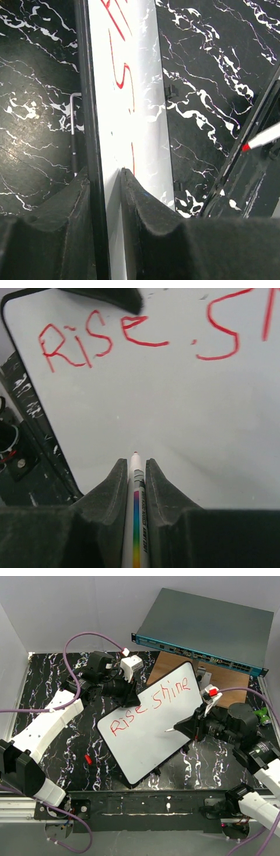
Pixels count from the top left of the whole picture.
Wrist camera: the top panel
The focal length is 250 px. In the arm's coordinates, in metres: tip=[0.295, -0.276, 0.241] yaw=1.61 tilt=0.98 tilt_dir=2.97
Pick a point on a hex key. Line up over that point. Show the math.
Hex key: pixel (73, 128)
Spot straight below the gripper: (62, 164)
Error right in the picture ≈ 0.016 m
Error up in the picture ≈ 0.053 m
Picture right, in the arm's axes = (cos(yaw), sin(yaw)) = (cos(1.61), sin(1.61)) = (-0.039, 0.999)
Picture up, in the arm's axes = (-sin(yaw), cos(yaw)) = (-0.999, -0.039)
Move = error right × picture right + error up × picture up = 0.016 × (-0.039, 0.999) + 0.053 × (-0.999, -0.039) = (-0.054, 0.014) m
Goal = tip + move = (0.295, -0.276) + (-0.054, 0.014) = (0.241, -0.262) m
Length of the move = √((-0.054)² + 0.014²) = 0.056 m
Lined up already (within 0.02 m)? 0.056 ≥ 0.02, so no
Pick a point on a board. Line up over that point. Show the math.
Board: pixel (130, 87)
Spot straight below the gripper: (62, 164)
Error right in the picture ≈ 0.028 m
Error up in the picture ≈ 0.063 m
Picture right, in the arm's axes = (cos(yaw), sin(yaw)) = (cos(1.61), sin(1.61)) = (-0.039, 0.999)
Picture up, in the arm's axes = (-sin(yaw), cos(yaw)) = (-0.999, -0.039)
Move = error right × picture right + error up × picture up = 0.028 × (-0.039, 0.999) + 0.063 × (-0.999, -0.039) = (-0.064, 0.026) m
Goal = tip + move = (0.295, -0.276) + (-0.064, 0.026) = (0.231, -0.250) m
Length of the move = √((-0.064)² + 0.026²) = 0.069 m
Lined up already (within 0.02 m)? 0.069 ≥ 0.02, so no
